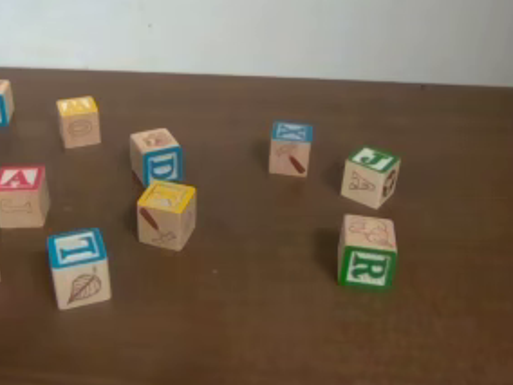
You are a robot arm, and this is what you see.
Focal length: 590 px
The cube at (80, 272) is roughly 29 millimetres across.
The longest side of the cube at (80, 272) is approximately 42 millimetres.
The z-distance from the camera to the cube at (80, 272) is 321 millimetres.
